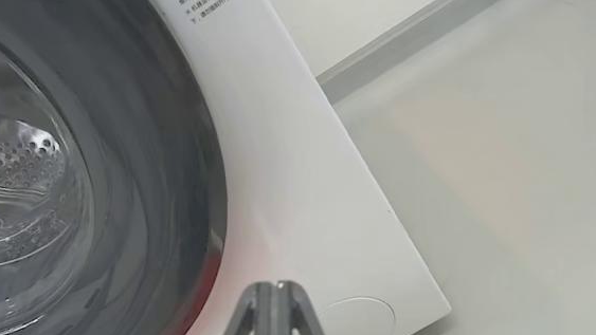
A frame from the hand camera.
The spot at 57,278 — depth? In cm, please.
approximately 44.8 cm
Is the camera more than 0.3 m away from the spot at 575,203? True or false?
true
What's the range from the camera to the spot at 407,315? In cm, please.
approximately 55.8 cm
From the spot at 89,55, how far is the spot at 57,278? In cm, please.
approximately 20.3 cm
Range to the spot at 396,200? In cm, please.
approximately 83.5 cm
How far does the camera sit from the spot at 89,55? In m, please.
approximately 0.362 m
